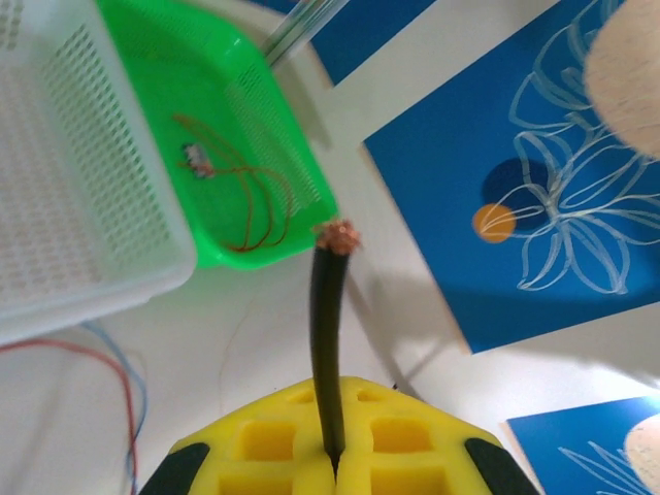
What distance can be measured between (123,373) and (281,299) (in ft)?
0.794

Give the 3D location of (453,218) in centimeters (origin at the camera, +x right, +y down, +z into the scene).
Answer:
(20.0, -4.7, 66.3)

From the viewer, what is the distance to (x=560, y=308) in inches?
23.88

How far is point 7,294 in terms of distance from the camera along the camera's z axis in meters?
0.349

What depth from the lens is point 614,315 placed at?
57.1 centimetres

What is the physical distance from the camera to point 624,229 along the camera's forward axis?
54.4cm

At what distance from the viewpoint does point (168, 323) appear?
0.452 meters

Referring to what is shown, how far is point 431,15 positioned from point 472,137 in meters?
0.195

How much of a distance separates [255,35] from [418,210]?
0.418 metres

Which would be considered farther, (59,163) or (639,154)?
(639,154)

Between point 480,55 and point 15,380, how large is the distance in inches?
26.43

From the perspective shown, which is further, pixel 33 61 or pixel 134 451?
pixel 33 61

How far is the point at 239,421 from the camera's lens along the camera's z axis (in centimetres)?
7.1

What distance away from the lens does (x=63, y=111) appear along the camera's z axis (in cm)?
43.4

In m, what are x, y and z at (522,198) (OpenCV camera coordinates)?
(0.286, -0.072, 0.603)

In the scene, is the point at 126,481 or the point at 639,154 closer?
the point at 126,481

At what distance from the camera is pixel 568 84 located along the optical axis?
0.542 m
